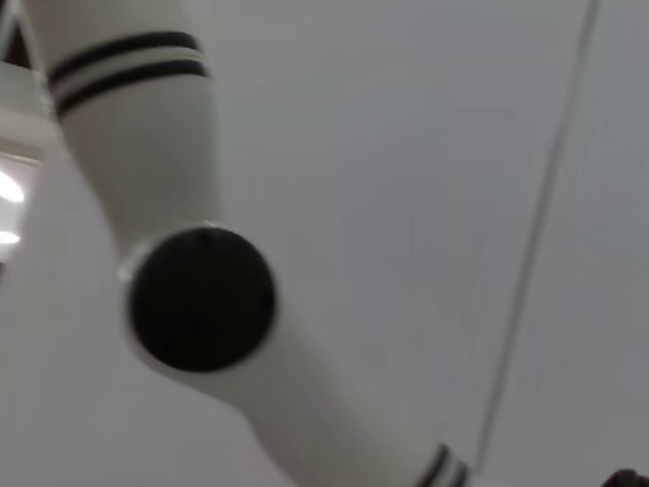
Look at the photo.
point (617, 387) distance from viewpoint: 75.3 centimeters
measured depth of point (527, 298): 76.0 centimeters
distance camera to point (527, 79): 79.3 centimeters
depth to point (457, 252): 76.3 centimeters
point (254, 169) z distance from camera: 76.6 centimeters
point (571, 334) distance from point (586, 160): 13.4 centimeters
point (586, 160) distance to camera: 78.3 centimeters
